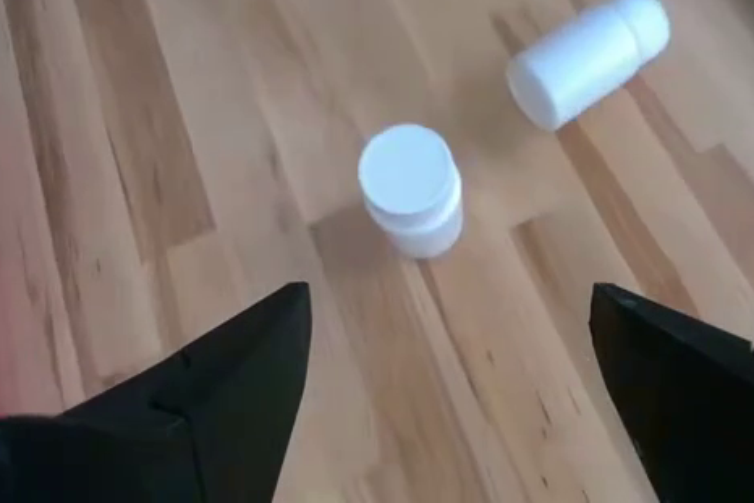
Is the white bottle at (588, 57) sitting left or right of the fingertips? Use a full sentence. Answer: To line up with the white bottle at (588, 57), the gripper must shift right.
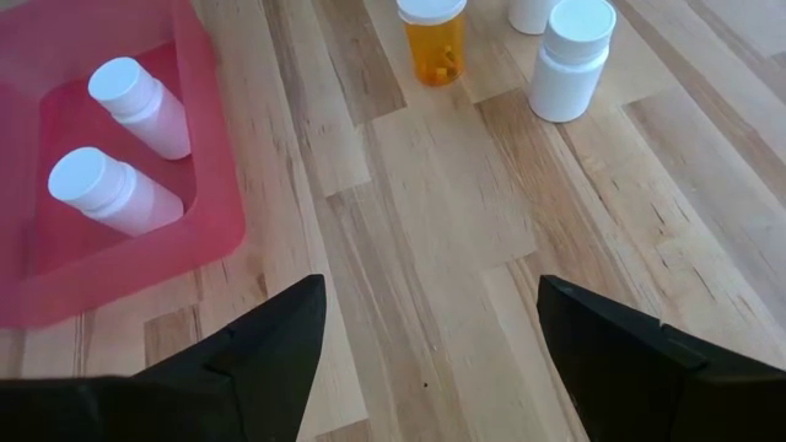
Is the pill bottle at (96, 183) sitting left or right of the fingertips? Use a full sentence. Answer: To line up with the pill bottle at (96, 183), the gripper must shift left.
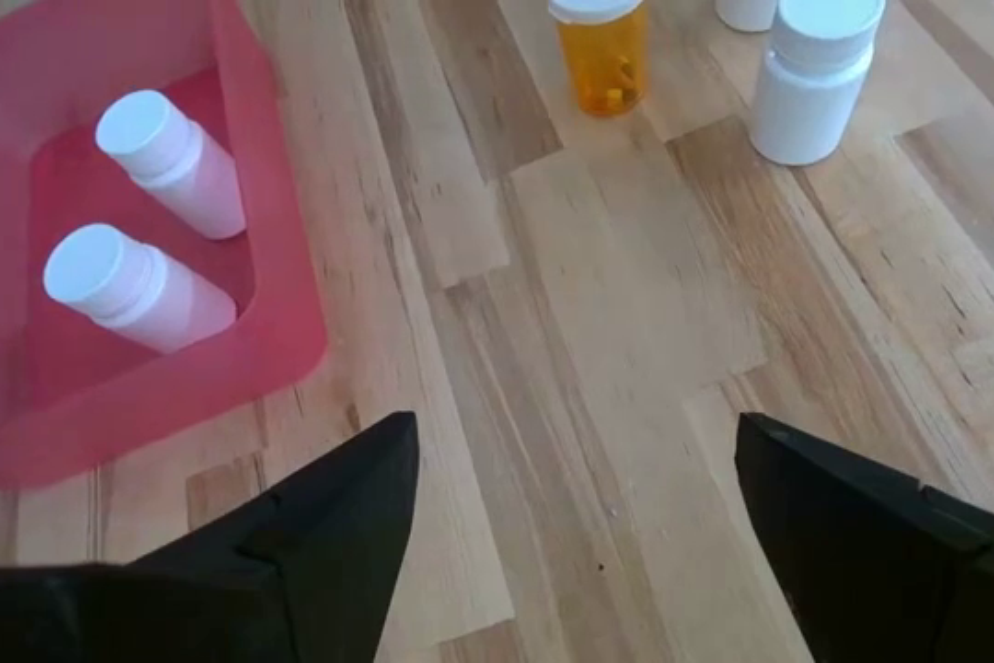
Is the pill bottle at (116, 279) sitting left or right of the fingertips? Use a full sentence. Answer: To line up with the pill bottle at (116, 279), the gripper must shift left.
